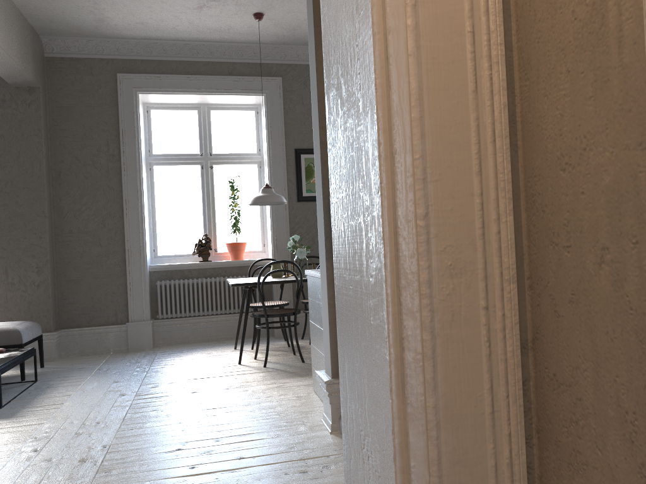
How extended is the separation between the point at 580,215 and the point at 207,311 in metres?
5.90

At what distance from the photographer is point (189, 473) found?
2579mm

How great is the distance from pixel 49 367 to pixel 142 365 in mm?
944

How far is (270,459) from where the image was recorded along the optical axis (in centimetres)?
271

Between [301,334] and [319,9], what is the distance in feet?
13.4

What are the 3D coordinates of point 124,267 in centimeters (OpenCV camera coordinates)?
(-238, 27, 598)

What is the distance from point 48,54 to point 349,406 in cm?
608

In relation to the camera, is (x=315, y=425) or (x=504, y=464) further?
(x=315, y=425)

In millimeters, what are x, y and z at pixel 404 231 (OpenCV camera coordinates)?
(88, -16, 858)

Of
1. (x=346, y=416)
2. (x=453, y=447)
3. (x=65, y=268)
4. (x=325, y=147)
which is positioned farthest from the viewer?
(x=65, y=268)

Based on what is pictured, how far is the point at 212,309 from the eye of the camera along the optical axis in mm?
6400

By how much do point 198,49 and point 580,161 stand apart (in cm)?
606

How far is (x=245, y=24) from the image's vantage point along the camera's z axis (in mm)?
5667

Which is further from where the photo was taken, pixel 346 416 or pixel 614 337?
pixel 346 416

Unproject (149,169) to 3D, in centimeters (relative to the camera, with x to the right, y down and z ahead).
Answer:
(-227, -84, 642)

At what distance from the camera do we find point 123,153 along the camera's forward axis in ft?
19.6

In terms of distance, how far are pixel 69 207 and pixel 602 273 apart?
19.9ft

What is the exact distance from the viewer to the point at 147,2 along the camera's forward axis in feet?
16.6

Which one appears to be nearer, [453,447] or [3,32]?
[453,447]

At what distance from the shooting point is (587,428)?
81 centimetres

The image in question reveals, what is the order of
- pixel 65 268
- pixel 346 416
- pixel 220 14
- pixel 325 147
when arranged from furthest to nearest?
pixel 65 268
pixel 220 14
pixel 325 147
pixel 346 416

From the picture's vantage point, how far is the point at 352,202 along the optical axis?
104cm

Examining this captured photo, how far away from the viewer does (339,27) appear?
1.08m
